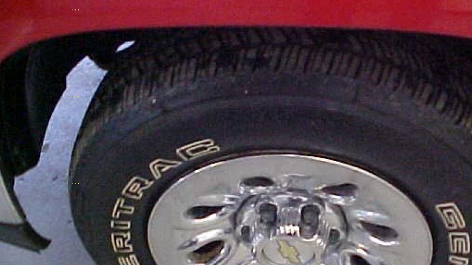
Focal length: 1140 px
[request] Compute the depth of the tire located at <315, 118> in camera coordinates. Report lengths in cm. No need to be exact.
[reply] 171 cm
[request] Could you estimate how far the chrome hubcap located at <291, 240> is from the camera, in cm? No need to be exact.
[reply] 193 cm
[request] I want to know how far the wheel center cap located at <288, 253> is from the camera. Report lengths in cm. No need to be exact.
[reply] 196 cm
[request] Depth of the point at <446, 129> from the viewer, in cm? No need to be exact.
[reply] 172 cm
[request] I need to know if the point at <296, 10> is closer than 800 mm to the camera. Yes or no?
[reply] No
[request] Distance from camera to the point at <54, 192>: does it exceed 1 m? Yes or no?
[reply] Yes
